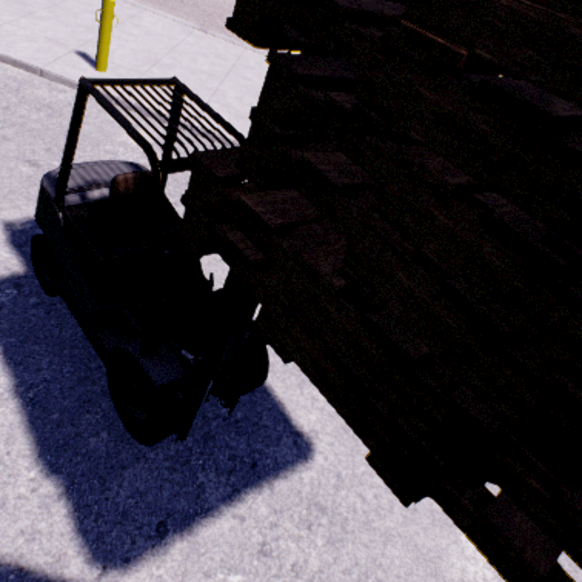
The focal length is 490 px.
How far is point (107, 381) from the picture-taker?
426 cm

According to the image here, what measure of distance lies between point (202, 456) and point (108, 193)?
2.40 meters

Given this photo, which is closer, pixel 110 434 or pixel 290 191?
pixel 290 191

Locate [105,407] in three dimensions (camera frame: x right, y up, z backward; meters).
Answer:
(-1.58, -0.97, -4.08)

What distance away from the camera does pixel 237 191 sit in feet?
5.62

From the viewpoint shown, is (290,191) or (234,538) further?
(234,538)

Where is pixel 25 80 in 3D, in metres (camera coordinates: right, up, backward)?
(-4.26, 3.36, -7.34)

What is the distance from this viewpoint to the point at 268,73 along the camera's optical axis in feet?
5.10

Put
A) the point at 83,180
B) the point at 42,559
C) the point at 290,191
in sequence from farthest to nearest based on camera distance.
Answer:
the point at 83,180 > the point at 42,559 > the point at 290,191

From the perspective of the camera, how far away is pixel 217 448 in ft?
13.8

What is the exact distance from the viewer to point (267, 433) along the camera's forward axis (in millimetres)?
4508

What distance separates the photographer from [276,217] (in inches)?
63.1

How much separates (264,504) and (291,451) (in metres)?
0.56

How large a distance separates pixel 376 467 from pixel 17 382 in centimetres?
347

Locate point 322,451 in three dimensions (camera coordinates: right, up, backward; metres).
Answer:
(0.26, -1.44, -4.59)

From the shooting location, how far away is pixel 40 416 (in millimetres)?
3821

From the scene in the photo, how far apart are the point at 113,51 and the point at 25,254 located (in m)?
5.89

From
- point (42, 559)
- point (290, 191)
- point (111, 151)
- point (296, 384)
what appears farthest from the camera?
point (111, 151)

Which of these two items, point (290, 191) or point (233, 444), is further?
point (233, 444)

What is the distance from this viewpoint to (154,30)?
34.6 feet

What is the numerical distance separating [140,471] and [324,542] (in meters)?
1.54

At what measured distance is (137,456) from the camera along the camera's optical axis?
12.8ft

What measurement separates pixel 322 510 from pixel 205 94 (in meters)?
7.51
